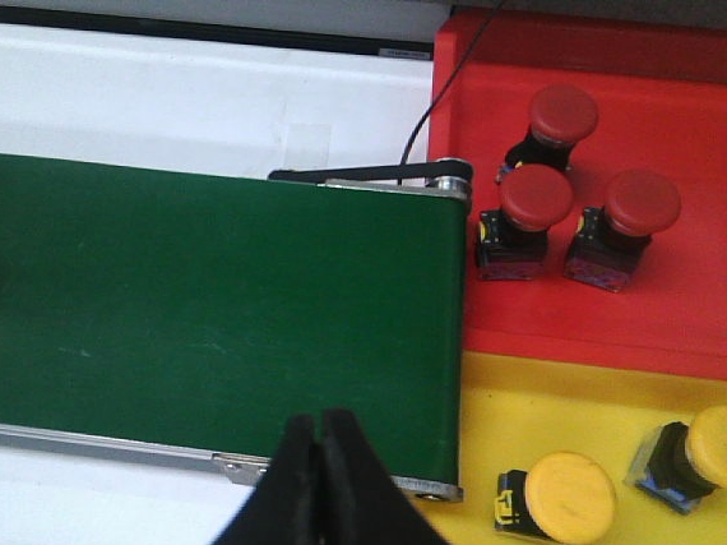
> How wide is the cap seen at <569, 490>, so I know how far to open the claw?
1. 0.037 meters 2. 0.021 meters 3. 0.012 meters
1.
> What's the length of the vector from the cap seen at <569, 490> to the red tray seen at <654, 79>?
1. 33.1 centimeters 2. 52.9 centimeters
1.
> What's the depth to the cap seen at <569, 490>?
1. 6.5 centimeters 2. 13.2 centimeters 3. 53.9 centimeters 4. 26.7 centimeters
4.
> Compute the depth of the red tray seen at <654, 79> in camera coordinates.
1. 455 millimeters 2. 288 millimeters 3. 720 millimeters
1.
